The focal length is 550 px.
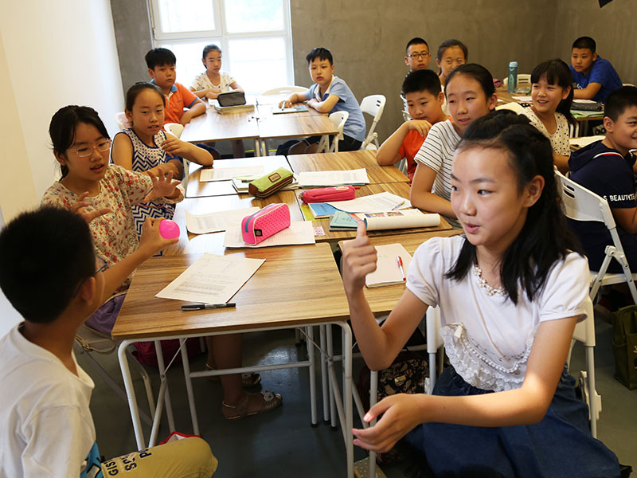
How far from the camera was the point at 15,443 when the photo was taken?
105 centimetres

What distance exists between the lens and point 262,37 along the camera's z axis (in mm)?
6535

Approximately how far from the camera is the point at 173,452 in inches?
57.5

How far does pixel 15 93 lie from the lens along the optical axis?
3.24 metres

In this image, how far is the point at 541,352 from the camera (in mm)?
1135

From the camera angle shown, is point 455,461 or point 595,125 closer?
point 455,461

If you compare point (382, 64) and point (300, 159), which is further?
point (382, 64)

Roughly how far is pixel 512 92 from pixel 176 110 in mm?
3111

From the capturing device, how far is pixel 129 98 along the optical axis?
2779 millimetres

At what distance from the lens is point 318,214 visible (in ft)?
7.40

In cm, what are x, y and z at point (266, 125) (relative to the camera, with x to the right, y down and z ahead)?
(-39, -85, 414)

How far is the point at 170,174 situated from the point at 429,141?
1.10m

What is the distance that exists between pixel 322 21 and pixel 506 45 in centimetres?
222

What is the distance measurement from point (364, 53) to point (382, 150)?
12.8ft

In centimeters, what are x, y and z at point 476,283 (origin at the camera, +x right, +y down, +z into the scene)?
(38, 10, 132)

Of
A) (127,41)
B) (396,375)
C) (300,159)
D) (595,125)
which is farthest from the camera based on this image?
(127,41)

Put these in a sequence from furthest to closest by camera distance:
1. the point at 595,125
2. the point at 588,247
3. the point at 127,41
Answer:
the point at 127,41
the point at 595,125
the point at 588,247

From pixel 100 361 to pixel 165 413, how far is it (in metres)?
0.57

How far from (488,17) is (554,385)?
20.5 feet

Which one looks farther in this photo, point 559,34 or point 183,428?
point 559,34

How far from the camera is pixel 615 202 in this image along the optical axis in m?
2.37

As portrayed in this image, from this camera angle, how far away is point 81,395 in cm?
112

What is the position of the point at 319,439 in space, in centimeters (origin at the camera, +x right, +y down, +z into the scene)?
(0, 76, 212)
